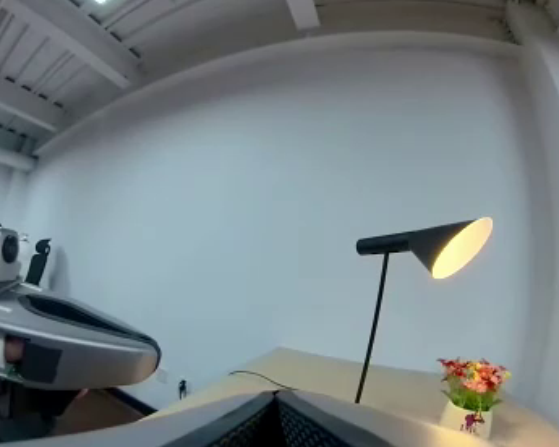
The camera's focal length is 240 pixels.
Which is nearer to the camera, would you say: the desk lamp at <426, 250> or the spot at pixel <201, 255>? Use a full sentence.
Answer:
In this photo, of the desk lamp at <426, 250> and the spot at pixel <201, 255>, the one closer to the camera is the desk lamp at <426, 250>.
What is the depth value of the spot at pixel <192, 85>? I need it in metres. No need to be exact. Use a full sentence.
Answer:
The camera is separated from the spot at pixel <192, 85> by 1.8 m.
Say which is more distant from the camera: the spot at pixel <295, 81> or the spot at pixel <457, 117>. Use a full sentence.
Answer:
Of the spot at pixel <295, 81> and the spot at pixel <457, 117>, the more remote from the camera is the spot at pixel <295, 81>.
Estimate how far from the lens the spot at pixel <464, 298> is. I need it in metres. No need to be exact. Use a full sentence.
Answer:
The camera sees the spot at pixel <464, 298> at a depth of 0.9 m.
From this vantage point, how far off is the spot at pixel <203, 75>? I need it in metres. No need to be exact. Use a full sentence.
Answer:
From the look of it, the spot at pixel <203, 75> is 1.8 m from the camera.
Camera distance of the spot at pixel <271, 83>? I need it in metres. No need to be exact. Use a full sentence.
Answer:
Looking through the camera, the spot at pixel <271, 83> is about 1.6 m away.
